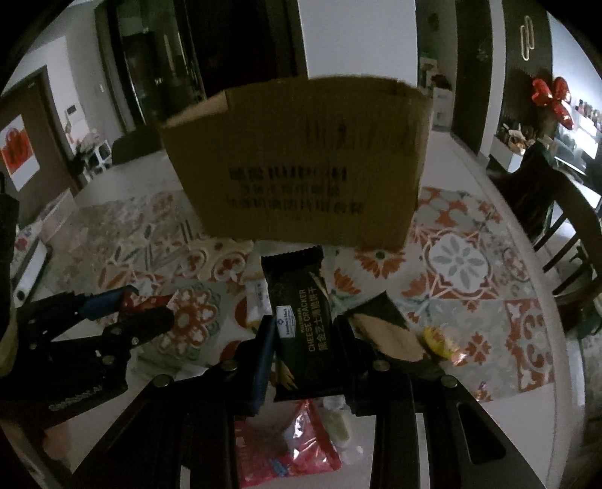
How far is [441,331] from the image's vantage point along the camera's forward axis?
164 millimetres

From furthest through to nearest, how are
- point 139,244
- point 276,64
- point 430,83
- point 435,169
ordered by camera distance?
point 430,83, point 276,64, point 435,169, point 139,244

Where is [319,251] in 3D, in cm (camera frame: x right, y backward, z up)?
(0.9, -14.4, 0.5)

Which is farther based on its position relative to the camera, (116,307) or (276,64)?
(276,64)

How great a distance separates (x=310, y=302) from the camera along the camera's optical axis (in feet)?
0.401

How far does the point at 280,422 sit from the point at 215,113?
0.233 m

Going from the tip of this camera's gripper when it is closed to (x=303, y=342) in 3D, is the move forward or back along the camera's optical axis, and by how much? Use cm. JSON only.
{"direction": "back", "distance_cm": 2.1}

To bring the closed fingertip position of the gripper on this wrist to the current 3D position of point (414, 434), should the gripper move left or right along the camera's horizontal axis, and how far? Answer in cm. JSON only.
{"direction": "right", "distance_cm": 2.7}

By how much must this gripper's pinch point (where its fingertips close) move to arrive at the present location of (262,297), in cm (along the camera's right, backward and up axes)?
(-3.8, -6.6, 0.4)

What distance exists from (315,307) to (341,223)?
0.364 feet

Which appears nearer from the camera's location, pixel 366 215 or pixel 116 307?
pixel 116 307

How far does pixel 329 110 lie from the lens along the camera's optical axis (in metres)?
0.130

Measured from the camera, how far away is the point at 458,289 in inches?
7.32

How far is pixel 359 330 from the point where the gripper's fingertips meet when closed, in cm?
6.0

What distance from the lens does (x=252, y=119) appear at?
0.472 feet

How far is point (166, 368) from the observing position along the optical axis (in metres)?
0.167

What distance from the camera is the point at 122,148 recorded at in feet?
2.165

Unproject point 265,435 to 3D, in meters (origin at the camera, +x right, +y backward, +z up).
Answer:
(-0.025, -0.115, -0.112)

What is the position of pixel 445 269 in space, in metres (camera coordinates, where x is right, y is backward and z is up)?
(0.141, -0.203, -0.010)

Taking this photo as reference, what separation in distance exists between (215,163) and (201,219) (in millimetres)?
87

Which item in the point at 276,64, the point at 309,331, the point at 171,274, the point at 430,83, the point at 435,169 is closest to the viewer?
the point at 309,331

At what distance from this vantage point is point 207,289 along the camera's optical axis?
0.726 ft

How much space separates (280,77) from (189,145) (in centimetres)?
134.2

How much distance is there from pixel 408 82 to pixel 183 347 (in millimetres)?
1397

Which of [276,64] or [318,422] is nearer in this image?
[318,422]

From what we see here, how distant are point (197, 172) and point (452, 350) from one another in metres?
0.262

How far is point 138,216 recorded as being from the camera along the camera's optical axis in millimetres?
348
